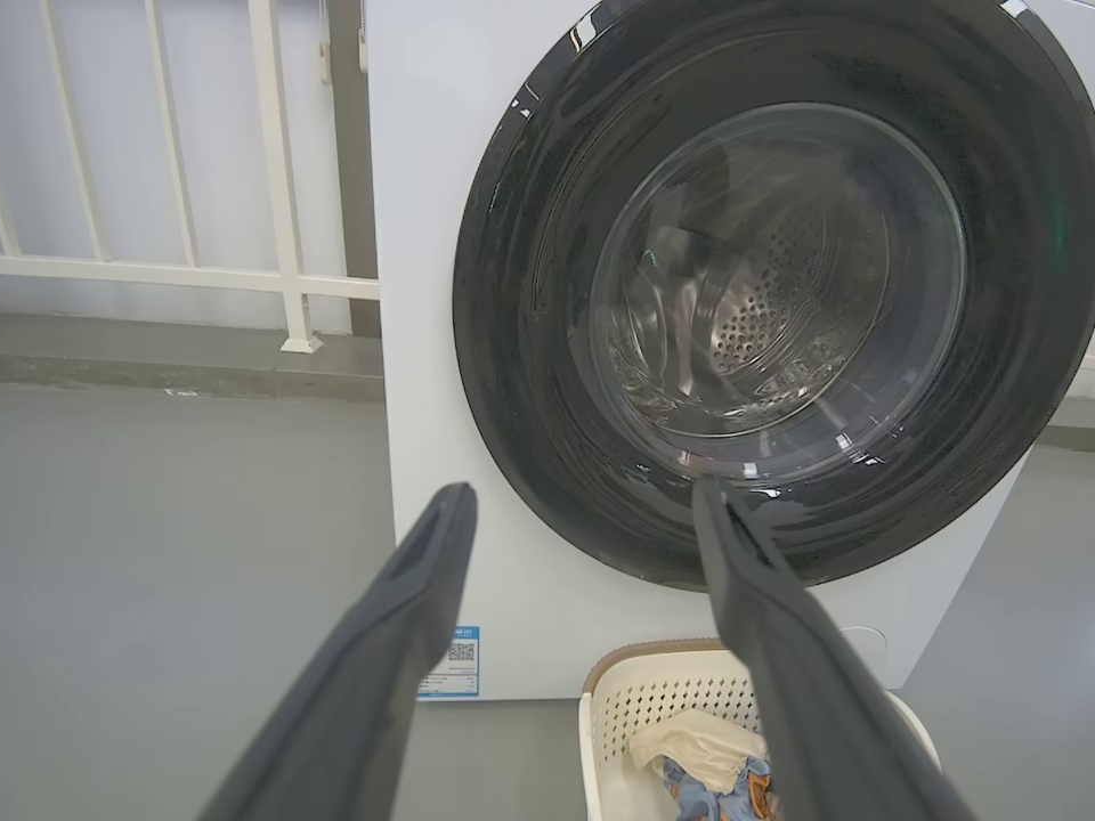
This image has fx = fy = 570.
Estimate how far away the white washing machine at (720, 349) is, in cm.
40.0
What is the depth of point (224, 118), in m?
0.922
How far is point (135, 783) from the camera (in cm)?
44.8
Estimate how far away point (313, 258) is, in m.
1.040
